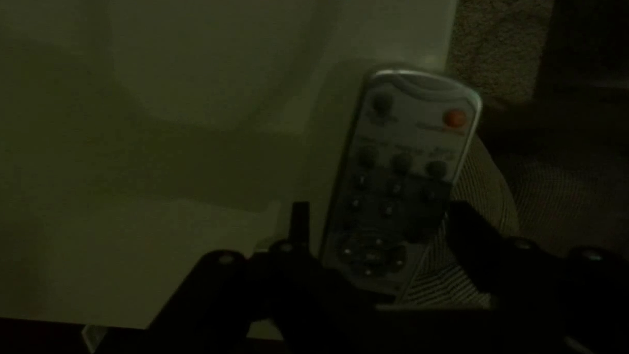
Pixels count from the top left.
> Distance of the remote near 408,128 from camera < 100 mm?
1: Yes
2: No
2: No
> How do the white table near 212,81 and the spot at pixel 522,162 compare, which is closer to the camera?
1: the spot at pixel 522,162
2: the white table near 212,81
2: the white table near 212,81
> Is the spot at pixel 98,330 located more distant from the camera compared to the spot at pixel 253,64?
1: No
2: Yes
2: Yes
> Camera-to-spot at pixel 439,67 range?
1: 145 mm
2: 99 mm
1: 145 mm
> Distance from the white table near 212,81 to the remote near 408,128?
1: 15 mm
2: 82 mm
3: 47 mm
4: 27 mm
2: 82 mm
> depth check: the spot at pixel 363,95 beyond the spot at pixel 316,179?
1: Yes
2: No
2: No
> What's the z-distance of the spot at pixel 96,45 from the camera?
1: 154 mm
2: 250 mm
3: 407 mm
1: 154 mm
